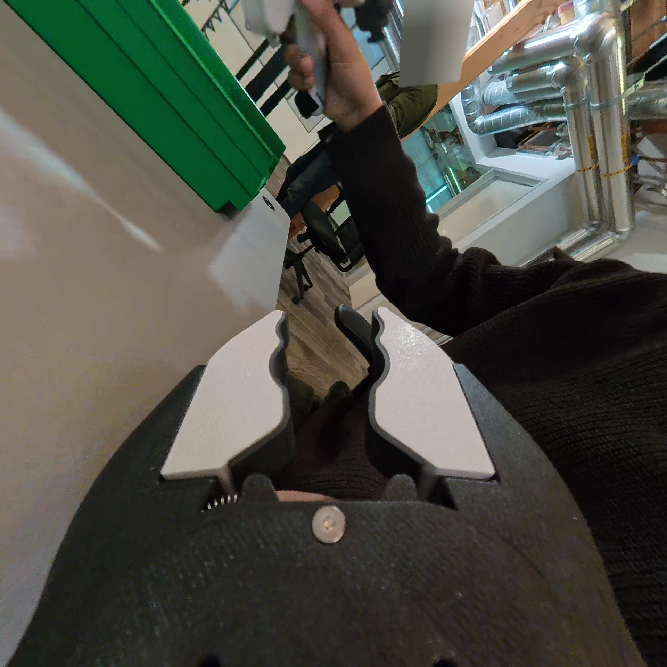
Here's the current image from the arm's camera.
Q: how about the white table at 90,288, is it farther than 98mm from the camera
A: Yes
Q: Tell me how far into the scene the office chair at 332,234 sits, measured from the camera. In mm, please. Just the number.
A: 2140
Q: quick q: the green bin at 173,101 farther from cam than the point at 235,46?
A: No
